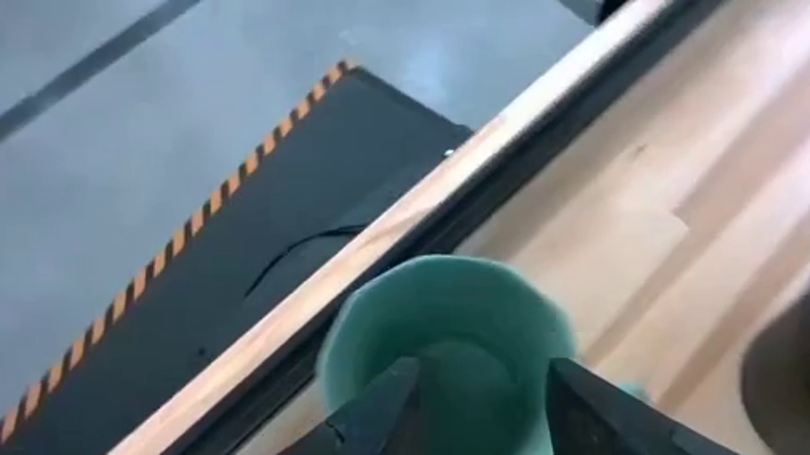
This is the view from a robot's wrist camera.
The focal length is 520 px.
Query: Suppose you drive the end effector forward by 80 millimetres. Would you still come up short of the teal green mug seen at (457, 345)? (Y/N)
Result: Y.
Query: Work out how far left or right the teal green mug seen at (457, 345) is from the claw.
Result: Left 4 millimetres.
